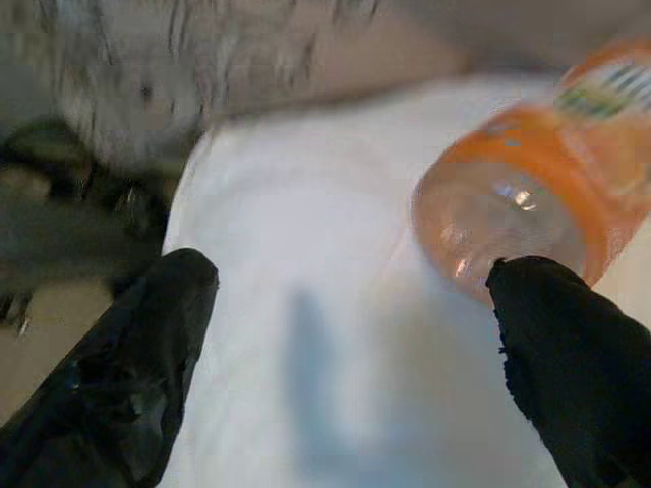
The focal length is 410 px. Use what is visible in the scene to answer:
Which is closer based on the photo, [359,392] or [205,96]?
[359,392]

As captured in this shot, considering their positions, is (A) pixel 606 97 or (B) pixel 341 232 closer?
(A) pixel 606 97

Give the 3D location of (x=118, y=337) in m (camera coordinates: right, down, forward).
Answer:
(-0.032, 0.015, 0.065)

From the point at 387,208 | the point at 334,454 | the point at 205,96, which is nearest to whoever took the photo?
the point at 334,454

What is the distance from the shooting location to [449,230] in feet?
0.480

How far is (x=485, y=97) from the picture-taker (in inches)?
7.49

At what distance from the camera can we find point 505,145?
12.8 cm

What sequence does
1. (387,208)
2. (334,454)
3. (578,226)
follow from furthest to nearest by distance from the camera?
1. (387,208)
2. (334,454)
3. (578,226)

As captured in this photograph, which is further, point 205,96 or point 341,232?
point 205,96

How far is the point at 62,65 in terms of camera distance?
0.196 metres

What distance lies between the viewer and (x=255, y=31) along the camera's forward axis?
0.608 feet

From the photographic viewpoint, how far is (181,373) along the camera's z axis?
0.075 meters

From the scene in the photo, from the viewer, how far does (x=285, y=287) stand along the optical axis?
0.174 m

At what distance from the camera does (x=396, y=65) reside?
20.2 cm

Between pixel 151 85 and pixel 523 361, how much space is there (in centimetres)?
19.5

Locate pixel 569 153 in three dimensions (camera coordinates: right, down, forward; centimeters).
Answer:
(7.2, -2.5, 12.0)

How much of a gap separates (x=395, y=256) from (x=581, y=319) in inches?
3.72

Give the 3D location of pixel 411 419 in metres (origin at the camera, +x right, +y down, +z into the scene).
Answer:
(0.030, 0.061, 0.139)

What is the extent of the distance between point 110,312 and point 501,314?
0.081 m

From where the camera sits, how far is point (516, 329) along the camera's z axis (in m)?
0.087

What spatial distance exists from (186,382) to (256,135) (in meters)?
0.159

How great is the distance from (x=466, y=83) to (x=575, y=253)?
0.107 metres

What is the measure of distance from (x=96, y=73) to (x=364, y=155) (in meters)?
0.133
